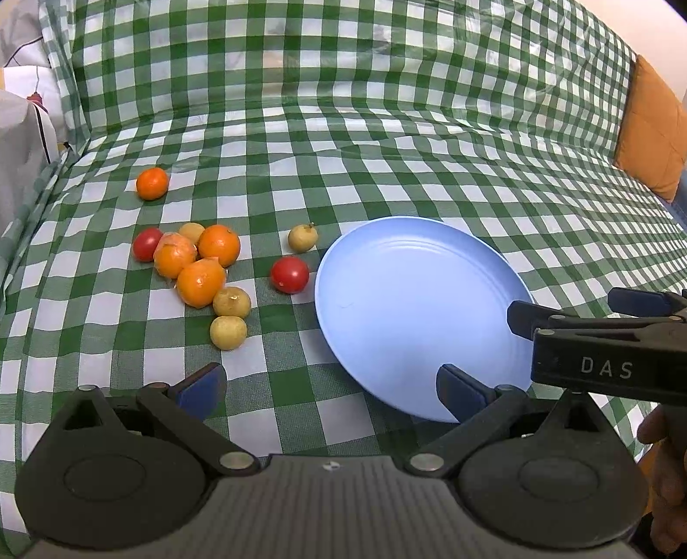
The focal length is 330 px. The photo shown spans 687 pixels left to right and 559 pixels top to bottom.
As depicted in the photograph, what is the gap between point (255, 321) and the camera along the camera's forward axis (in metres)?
0.25

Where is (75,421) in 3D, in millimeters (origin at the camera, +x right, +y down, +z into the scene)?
(-75, 40, 61)

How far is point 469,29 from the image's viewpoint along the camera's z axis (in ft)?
1.48

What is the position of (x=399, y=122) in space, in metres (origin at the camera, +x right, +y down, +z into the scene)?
(0.095, -0.261, 0.490)

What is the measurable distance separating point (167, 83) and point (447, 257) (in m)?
0.49

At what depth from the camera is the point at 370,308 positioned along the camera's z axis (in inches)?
10.40

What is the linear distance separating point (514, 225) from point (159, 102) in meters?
0.57

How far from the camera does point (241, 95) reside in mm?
455

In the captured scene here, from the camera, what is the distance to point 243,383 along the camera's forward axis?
211 mm

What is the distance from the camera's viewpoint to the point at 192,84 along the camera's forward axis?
0.41 meters

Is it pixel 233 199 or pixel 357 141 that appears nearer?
pixel 233 199

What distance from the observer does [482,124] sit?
0.59 meters

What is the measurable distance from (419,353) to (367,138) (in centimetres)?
34.2

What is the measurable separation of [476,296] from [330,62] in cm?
44.4

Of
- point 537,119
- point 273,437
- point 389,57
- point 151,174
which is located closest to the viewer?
point 273,437

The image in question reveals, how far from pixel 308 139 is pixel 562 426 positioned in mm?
452

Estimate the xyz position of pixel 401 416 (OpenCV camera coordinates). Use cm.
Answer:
(4.1, 9.5, 20.8)

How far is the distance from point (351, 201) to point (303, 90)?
11.23 inches

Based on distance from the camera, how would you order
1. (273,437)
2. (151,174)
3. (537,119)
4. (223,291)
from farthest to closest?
1. (537,119)
2. (151,174)
3. (223,291)
4. (273,437)

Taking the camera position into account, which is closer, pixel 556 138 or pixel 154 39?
pixel 154 39

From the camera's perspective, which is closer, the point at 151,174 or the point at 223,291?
the point at 223,291

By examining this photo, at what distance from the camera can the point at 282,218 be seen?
12.88 inches

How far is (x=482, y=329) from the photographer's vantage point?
0.27 meters
